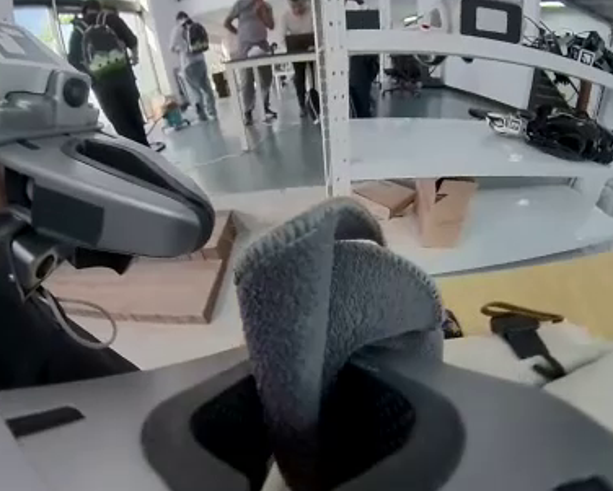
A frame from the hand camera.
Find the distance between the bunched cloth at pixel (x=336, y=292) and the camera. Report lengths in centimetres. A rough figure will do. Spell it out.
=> Eight centimetres.
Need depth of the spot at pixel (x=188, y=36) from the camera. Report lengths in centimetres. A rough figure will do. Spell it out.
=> Two hundred thirty-two centimetres.
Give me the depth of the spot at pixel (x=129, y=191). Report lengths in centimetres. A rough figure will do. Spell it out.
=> Nine centimetres.
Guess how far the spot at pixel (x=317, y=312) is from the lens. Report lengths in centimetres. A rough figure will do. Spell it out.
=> Seven centimetres.
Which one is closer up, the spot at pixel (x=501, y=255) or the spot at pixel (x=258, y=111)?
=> The spot at pixel (x=501, y=255).
